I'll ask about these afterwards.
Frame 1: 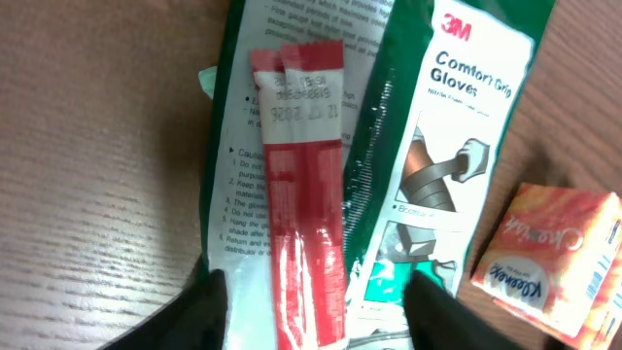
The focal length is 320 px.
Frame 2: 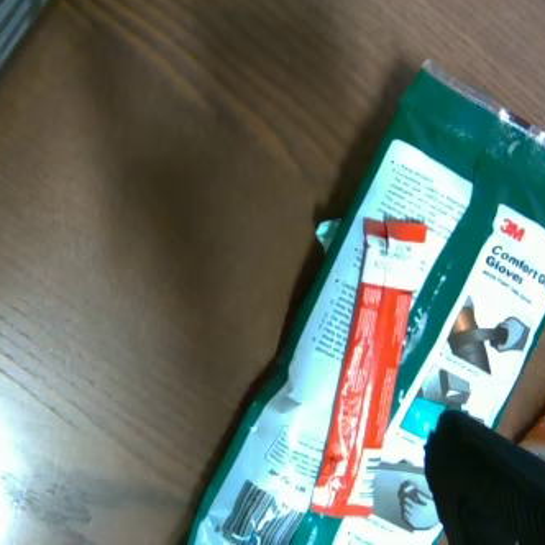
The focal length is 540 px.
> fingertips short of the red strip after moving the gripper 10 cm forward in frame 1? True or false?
false
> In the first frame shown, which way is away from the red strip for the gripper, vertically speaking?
down
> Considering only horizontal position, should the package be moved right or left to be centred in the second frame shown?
left
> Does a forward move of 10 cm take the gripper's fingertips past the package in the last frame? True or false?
false
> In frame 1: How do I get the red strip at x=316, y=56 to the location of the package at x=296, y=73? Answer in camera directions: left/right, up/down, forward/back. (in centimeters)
left by 0.6, down by 0.6 and back by 0.2
